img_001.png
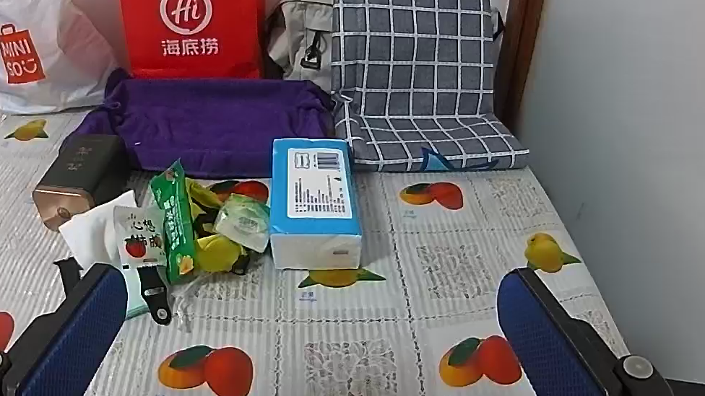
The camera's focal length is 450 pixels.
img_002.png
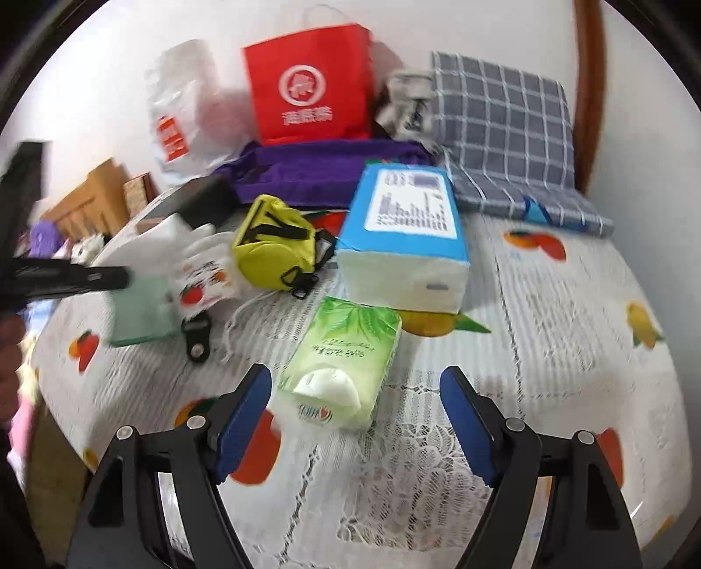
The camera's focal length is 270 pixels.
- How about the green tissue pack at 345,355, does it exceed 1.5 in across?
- Yes
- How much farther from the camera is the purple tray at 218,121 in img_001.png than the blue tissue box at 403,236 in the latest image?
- 19.7 in
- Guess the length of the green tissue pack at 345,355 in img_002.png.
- 3.0 in
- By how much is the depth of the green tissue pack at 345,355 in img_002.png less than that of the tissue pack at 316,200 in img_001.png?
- 12.0 in
